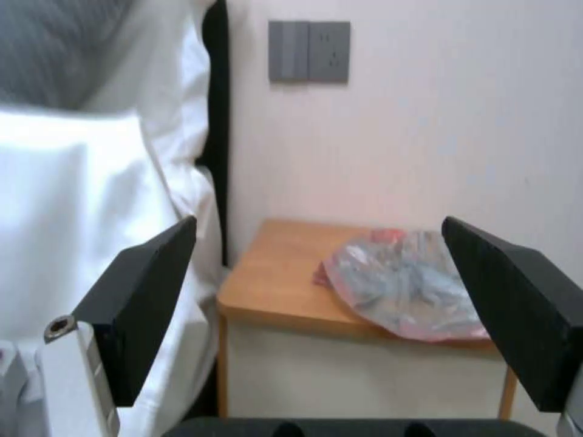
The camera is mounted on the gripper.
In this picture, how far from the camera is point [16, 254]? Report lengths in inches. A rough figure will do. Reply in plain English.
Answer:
Seen from the camera, point [16, 254] lies at a depth of 5 in.
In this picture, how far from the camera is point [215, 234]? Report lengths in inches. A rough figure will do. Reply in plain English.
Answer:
Seen from the camera, point [215, 234] lies at a depth of 24 in.
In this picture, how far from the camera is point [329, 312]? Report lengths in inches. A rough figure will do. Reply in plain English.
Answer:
Seen from the camera, point [329, 312] lies at a depth of 15 in.
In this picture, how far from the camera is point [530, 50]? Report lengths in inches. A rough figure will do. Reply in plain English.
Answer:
Seen from the camera, point [530, 50] lies at a depth of 23 in.
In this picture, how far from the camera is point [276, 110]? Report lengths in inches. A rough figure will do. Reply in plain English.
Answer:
Seen from the camera, point [276, 110] lies at a depth of 26 in.
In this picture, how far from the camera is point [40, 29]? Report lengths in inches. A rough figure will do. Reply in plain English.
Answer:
Seen from the camera, point [40, 29] lies at a depth of 12 in.
